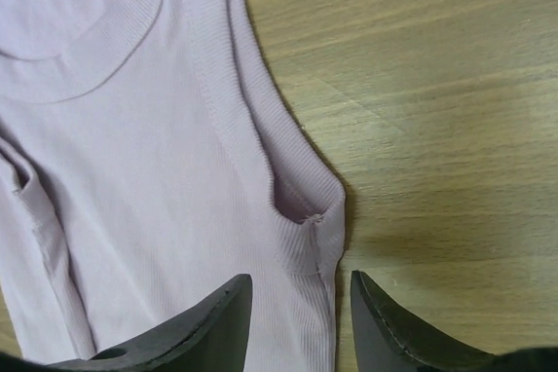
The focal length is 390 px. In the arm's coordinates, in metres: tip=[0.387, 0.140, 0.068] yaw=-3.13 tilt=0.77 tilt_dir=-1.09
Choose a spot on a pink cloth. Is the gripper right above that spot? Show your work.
Pink cloth: at (161, 175)
Going straight down, the gripper lands at: (333, 258)
Error right in the picture ≈ -0.105 m
Error up in the picture ≈ 0.037 m
Picture right, in the arm's axes = (cos(yaw), sin(yaw)) = (cos(-3.13), sin(-3.13)) = (-1.000, -0.012)
Picture up, in the arm's axes = (-sin(yaw), cos(yaw)) = (0.012, -1.000)
Move = error right * picture right + error up * picture up = -0.105 * (-1.000, -0.012) + 0.037 * (0.012, -1.000) = (0.105, -0.036) m
Goal = tip + move = (0.387, 0.140) + (0.105, -0.036) = (0.492, 0.104) m
Length of the move = sqrt(0.105^2 + (-0.036)^2) = 0.111 m
Lined up (within 0.02 m)? 0.111 >= 0.02, so no
